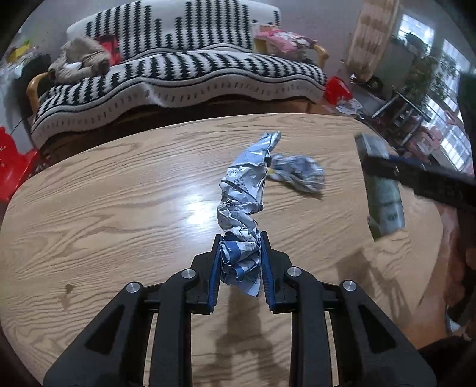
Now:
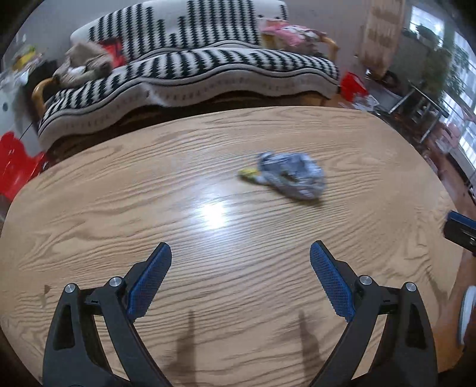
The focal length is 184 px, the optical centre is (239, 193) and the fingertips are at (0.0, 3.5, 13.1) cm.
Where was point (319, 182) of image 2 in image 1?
[320, 179]
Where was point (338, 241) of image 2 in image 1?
[338, 224]
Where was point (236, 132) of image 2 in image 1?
[246, 135]
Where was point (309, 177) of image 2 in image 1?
[313, 175]
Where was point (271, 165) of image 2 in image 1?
[283, 165]
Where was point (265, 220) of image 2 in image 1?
[281, 208]
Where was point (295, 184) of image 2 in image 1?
[302, 180]
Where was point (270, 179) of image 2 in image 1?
[283, 176]
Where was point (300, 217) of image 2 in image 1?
[307, 206]
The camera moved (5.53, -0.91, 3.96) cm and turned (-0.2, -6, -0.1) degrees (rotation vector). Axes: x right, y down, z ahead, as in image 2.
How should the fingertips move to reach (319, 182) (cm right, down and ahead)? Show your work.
Match in image 1: (320, 179)
Lens distortion: too large to triangulate
Depth ≈ 20.2 cm
Right of the camera ≈ 9.5 cm
Down from the camera ≈ -1.3 cm
Offset = (right, down, depth) − fingertips = (9.5, -1.3, 20.2) − (0.0, 3.5, 13.1) = (9.5, -4.8, 7.1) cm
Between the fingers? no
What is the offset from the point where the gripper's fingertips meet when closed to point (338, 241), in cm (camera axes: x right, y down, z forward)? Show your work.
Match in image 1: (338, 224)
Lens distortion: too large to triangulate
Depth ≈ 18.4 cm
Right of the camera ≈ 11.5 cm
Down from the camera ≈ 5.5 cm
Offset = (right, down, depth) − fingertips = (11.5, 5.5, 18.4) − (0.0, 3.5, 13.1) = (11.5, 2.0, 5.3) cm
Between the fingers? no
